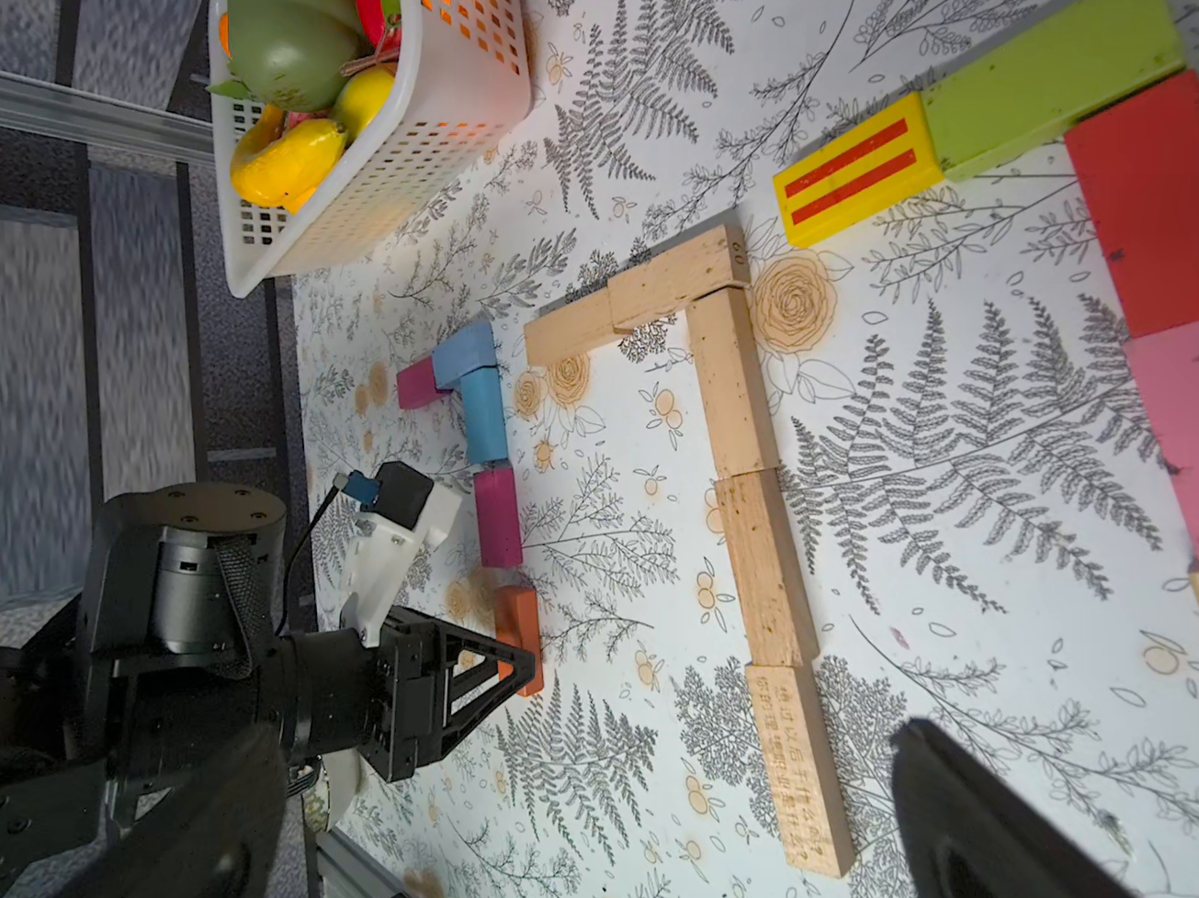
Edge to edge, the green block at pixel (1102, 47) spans 3.1 centimeters.
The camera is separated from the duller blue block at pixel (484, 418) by 41.8 centimeters.
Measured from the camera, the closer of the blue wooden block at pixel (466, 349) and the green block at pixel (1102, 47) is the green block.
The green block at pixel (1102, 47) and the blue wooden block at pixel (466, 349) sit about 34.5 centimeters from each other.
